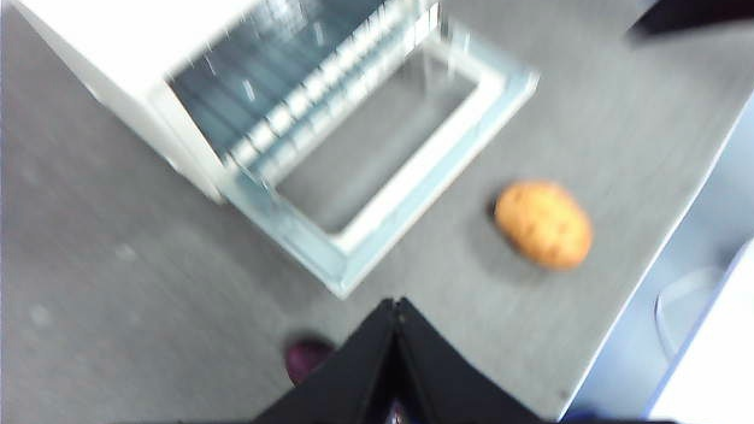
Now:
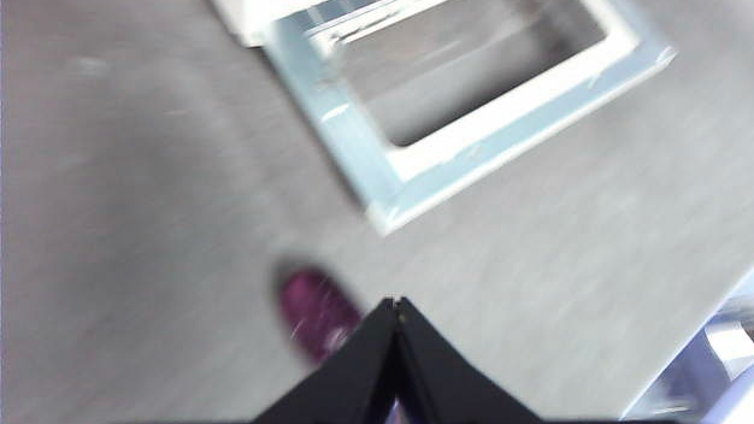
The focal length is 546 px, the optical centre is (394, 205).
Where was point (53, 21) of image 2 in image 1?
[96, 230]
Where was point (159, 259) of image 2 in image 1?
[205, 367]
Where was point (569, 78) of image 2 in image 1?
[454, 131]
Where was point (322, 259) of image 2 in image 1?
[314, 329]
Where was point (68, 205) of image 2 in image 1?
[138, 350]
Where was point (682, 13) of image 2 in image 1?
[554, 29]
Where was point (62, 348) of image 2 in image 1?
out of view
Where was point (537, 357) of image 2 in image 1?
[498, 349]
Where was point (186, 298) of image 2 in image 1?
[229, 388]
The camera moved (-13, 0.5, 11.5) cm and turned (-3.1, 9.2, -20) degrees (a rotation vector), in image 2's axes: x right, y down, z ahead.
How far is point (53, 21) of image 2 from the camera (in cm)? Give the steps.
Match in image 1: (96, 230)
Lens distortion: small
With the camera's turn undone = (96, 230) rotated by (3.1, -9.2, 20) degrees = (-13, 70)
Shift in x = -13 - 53 = -66 px
Pixels from centre = -13 - 394 = -407 px
Depth = (focal length * move right - pixels from centre * move ahead) / shift = (546 * (-13) - (-407) * 11.5) / (-66) = (-7098 - (-4680.5)) / (-66) = -2417.5 / (-66) = 36.6 cm
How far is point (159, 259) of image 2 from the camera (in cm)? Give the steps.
Match in image 1: (205, 367)
Lens distortion: small
With the camera's turn undone = (205, 367) rotated by (3.1, -9.2, 20) degrees = (61, 253)
Shift in x = 61 - 159 = -98 px
Pixels from centre = 61 - 394 = -333 px
Depth = (focal length * move right - pixels from centre * move ahead) / shift = (546 * (-13) - (-333) * 11.5) / (-98) = (-7098 - (-3829.5)) / (-98) = -3268.5 / (-98) = 33.4 cm
